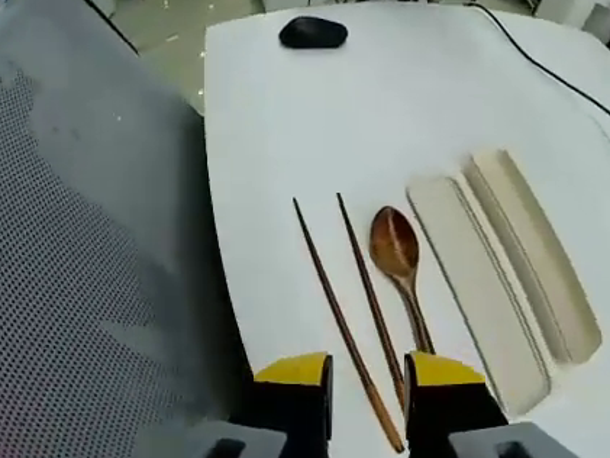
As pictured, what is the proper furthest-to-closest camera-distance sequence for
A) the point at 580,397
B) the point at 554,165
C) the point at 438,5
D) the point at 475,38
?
the point at 438,5 > the point at 475,38 > the point at 554,165 > the point at 580,397

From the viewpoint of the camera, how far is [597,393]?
16.9cm

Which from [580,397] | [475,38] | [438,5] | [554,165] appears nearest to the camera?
[580,397]

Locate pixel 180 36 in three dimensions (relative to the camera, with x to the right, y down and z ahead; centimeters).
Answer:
(-105.2, -145.9, 192.6)

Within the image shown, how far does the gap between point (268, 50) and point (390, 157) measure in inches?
10.17

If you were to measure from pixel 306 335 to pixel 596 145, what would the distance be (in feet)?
1.650

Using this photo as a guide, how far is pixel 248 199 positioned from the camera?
28.7 cm

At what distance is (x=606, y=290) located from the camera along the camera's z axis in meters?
0.215

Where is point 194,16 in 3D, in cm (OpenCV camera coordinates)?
(-105.3, -179.4, 208.2)

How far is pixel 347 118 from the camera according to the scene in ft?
1.072

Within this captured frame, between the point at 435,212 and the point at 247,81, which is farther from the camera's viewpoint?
the point at 247,81

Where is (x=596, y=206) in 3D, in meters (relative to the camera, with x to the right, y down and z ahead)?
(0.368, -0.026, 0.260)

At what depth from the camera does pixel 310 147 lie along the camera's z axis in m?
0.310

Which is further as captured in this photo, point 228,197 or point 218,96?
point 218,96

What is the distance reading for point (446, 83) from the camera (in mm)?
353

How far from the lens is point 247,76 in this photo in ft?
1.218

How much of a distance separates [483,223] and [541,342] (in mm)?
132

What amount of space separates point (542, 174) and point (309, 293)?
0.305 m

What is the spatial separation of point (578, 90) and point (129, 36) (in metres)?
3.130

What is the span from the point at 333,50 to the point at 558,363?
48.0 cm

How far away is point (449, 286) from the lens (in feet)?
0.786

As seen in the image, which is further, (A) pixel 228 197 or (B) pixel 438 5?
(B) pixel 438 5

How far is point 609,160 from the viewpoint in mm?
292
